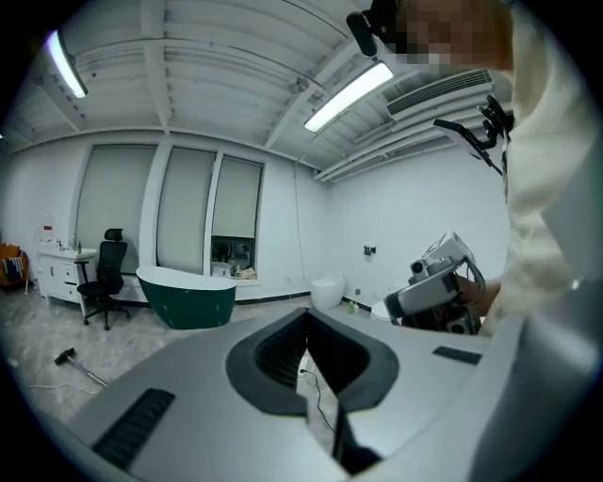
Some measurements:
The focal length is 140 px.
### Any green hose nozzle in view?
no

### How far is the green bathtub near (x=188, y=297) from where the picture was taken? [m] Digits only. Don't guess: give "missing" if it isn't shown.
1.22

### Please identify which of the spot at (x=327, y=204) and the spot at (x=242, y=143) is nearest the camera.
spot at (x=242, y=143)

